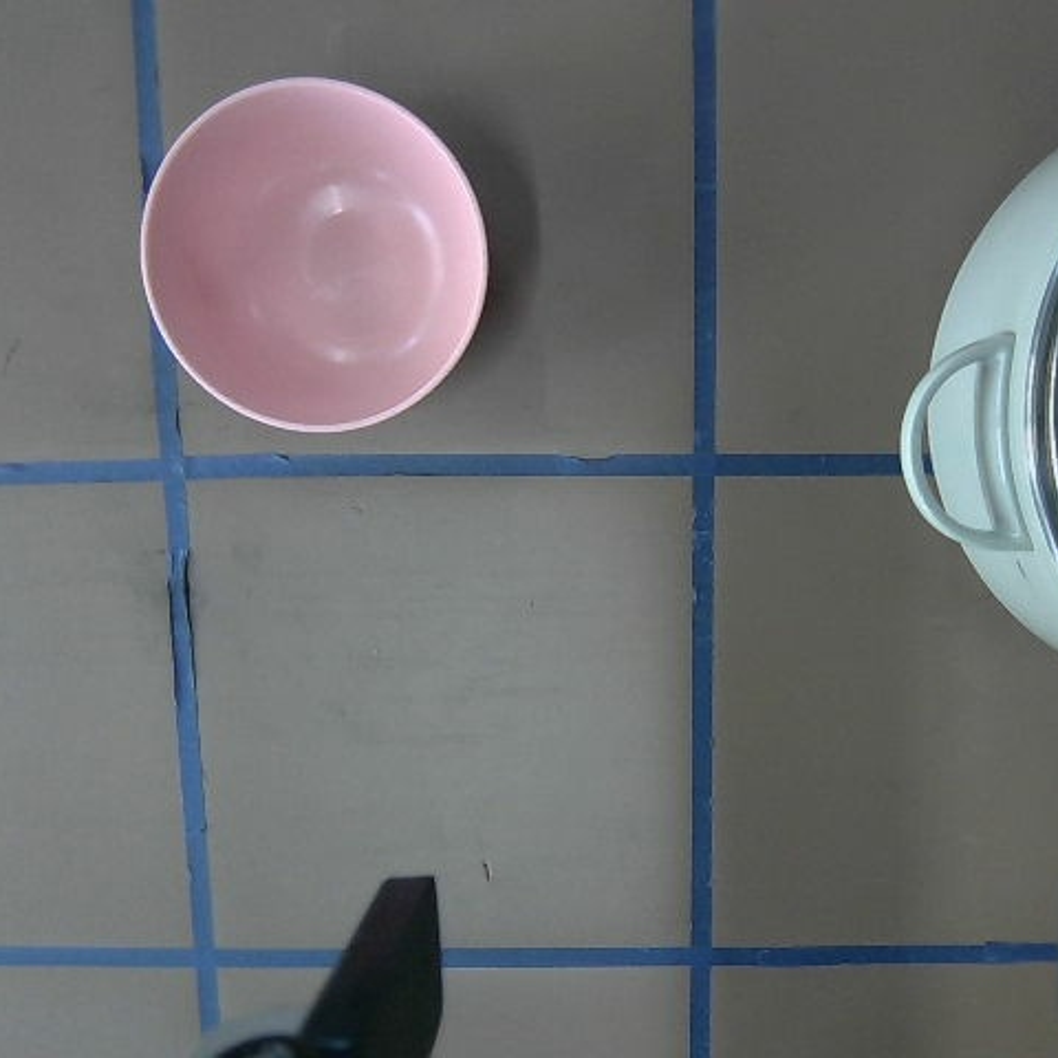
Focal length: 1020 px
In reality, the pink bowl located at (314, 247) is 13.4 cm wide.
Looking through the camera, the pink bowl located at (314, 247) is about 44.1 cm away.
